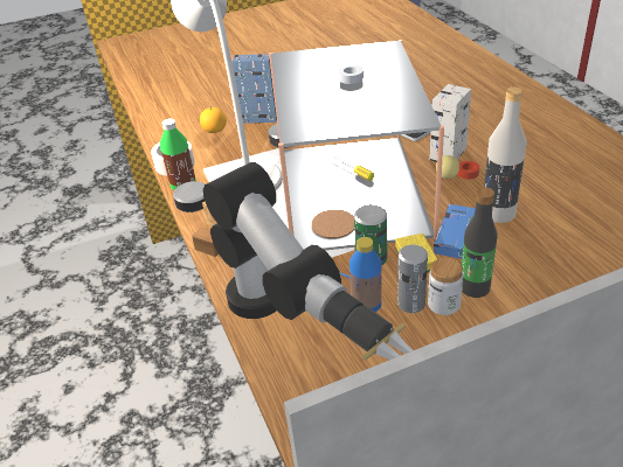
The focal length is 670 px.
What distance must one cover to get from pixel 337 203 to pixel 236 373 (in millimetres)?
1077

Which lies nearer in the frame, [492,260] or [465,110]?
[492,260]

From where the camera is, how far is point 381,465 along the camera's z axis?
0.945m

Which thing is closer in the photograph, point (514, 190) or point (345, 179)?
point (514, 190)

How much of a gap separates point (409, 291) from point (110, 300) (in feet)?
5.980

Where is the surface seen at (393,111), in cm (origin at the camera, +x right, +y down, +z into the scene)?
(16.3, -24.3, 132.9)

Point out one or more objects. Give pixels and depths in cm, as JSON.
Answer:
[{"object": "coaster", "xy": [333, 223], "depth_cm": 149.0}, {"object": "box", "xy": [255, 88], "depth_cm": 181.7}, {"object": "jar", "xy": [445, 286], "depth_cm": 121.2}]

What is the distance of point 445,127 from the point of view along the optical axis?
159.5 cm

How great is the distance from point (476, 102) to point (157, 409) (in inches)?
57.32

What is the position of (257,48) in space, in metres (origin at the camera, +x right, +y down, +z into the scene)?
(-0.181, -0.626, 2.278)

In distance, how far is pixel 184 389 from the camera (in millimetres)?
2369

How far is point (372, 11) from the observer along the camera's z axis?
2.468 m

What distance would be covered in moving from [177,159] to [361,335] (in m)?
0.793

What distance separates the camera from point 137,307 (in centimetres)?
270.8

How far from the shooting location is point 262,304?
1276 millimetres

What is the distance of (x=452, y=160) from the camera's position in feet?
5.169

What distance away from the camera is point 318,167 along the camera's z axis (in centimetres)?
167.6

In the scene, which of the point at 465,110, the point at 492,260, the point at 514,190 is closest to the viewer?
the point at 492,260
